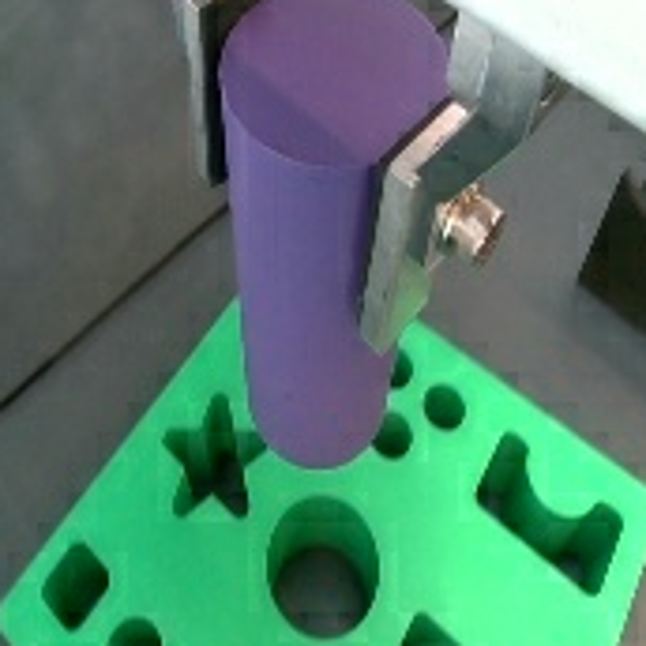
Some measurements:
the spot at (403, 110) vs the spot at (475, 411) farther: the spot at (475, 411)
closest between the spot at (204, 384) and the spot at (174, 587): the spot at (174, 587)
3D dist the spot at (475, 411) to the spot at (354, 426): 14.7 cm
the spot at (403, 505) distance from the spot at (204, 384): 11.5 cm
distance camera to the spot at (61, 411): 36.4 cm
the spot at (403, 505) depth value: 29.0 cm
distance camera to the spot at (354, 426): 18.7 cm
